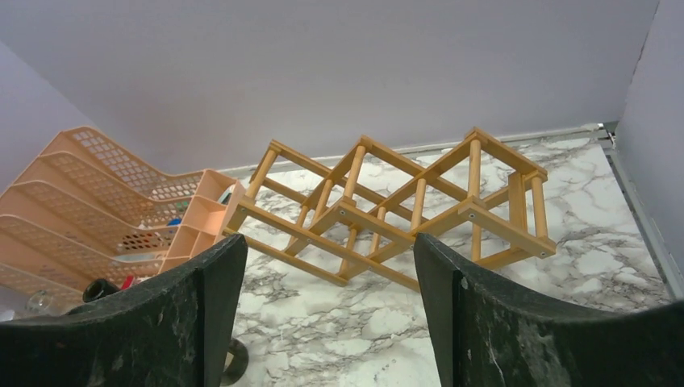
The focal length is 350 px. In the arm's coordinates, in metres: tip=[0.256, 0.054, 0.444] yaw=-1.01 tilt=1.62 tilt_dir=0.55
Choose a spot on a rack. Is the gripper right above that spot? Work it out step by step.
Rack: pixel (329, 243)
Going straight down, the gripper lands: below the image
Gap right in the image ≈ -0.105 m
Gap up in the image ≈ 0.210 m
Image right, in the arm's axes = (cos(yaw), sin(yaw)) = (cos(-1.01), sin(-1.01)) = (0.532, -0.847)
Image up, in the arm's axes = (-sin(yaw), cos(yaw)) = (0.847, 0.532)
Move = gap right · image right + gap up · image up = -0.105 · (0.532, -0.847) + 0.210 · (0.847, 0.532) = (0.122, 0.201) m
New position = tip + move = (0.256, 0.054) + (0.122, 0.201) = (0.378, 0.255) m
Distance to move = √(0.122² + 0.201²) = 0.235 m
Lined up (within 0.02 m)? 0.235 ≥ 0.02, so no
